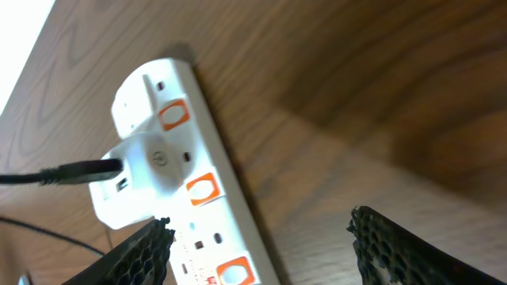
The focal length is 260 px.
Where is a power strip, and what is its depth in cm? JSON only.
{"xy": [177, 183], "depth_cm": 15.2}
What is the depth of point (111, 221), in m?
0.158
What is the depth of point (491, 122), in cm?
10.2
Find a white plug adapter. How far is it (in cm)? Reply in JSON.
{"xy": [125, 195], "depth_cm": 14.6}
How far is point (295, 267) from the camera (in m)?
0.151
